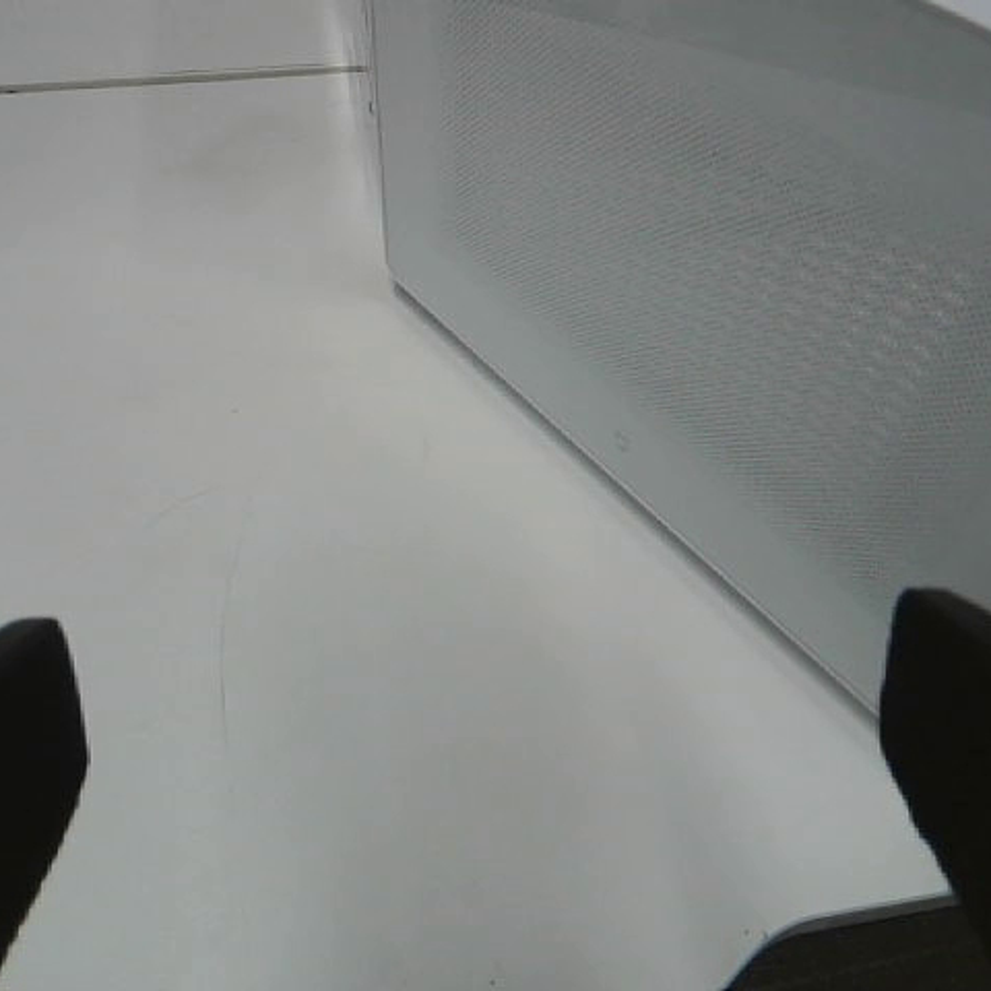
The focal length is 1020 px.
For alignment with the white microwave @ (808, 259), the direction of travel is right.
Projected onto the approach axis, the distance from the fingertips to the white microwave comes to 184 millimetres.
